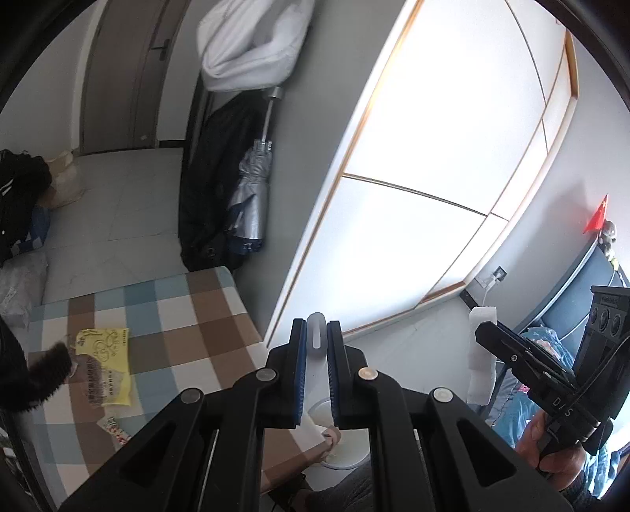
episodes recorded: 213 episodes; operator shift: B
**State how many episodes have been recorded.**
213 episodes

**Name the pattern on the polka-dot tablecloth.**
It's checked, not polka-dot.

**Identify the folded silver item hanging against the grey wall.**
A folded umbrella

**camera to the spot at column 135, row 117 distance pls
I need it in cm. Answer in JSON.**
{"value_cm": 145.3}

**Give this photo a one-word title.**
Gripper

